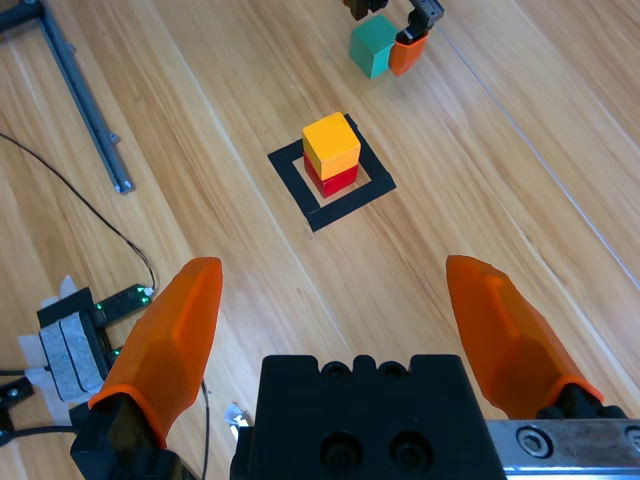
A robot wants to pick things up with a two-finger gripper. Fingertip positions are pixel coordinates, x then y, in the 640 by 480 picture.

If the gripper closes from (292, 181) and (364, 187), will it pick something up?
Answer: No

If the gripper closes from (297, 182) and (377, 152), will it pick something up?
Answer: Yes

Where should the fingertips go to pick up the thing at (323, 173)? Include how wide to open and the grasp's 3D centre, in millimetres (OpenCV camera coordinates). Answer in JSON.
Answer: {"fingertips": [[295, 152], [366, 158]], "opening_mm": 69, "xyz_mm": [11, -89, 378]}

